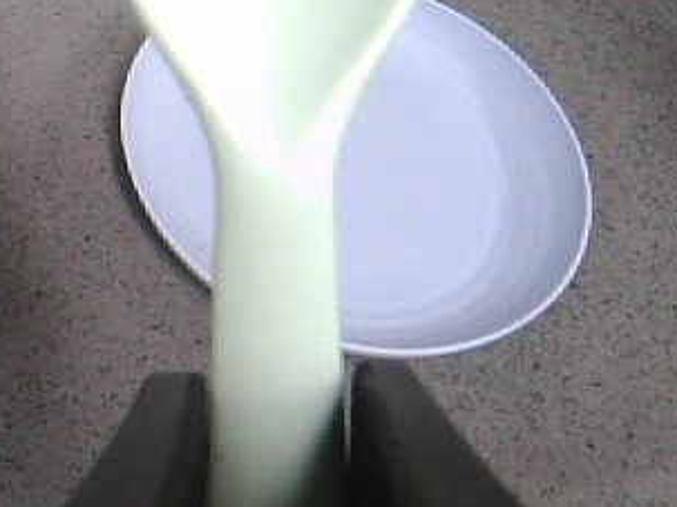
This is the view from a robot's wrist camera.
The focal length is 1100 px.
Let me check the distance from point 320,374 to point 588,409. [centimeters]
~40.0 cm

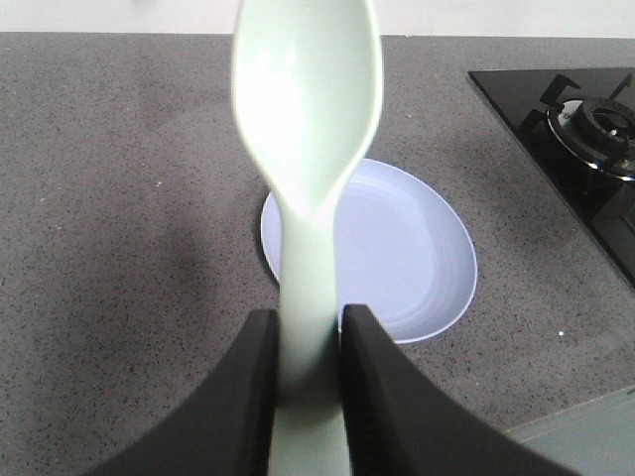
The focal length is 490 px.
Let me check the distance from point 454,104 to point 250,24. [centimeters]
~63.2 cm

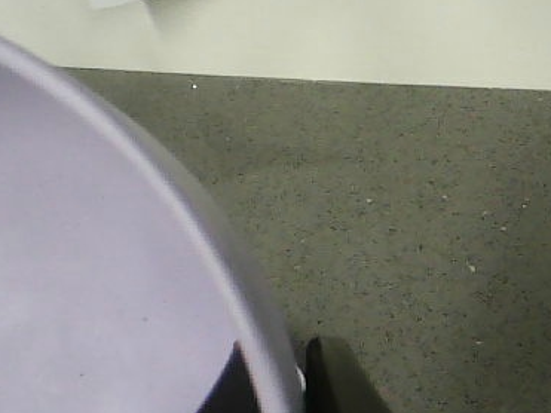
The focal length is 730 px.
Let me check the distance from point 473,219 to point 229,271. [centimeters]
~47.6 cm

